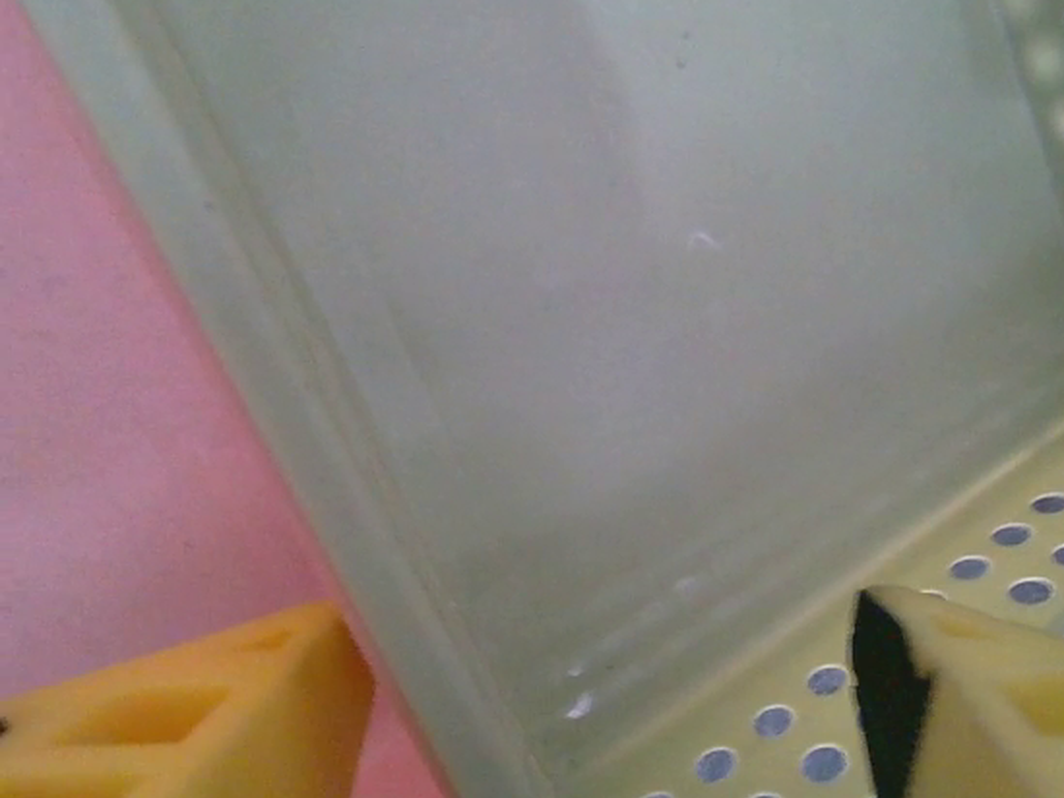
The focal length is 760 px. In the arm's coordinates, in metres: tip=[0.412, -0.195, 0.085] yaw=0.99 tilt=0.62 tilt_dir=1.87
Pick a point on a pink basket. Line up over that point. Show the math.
Pink basket: pixel (117, 425)
Where the gripper would land: (508, 538)
Error right in the image ≈ -0.065 m
Error up in the image ≈ 0.023 m
Image right, in the arm's axes = (cos(yaw), sin(yaw)) = (cos(0.99), sin(0.99)) = (0.549, 0.836)
Image up, in the arm's axes = (-sin(yaw), cos(yaw)) = (-0.836, 0.549)
Move = error right × image right + error up × image up = -0.065 × (0.549, 0.836) + 0.023 × (-0.836, 0.549) = (-0.055, -0.042) m
Target = tip + move = (0.412, -0.195) + (-0.055, -0.042) = (0.357, -0.237) m
Distance to move = √((-0.055)² + (-0.042)²) = 0.069 m
Lined up to begin with (within 0.02 m)? 0.069 ≥ 0.02, so no
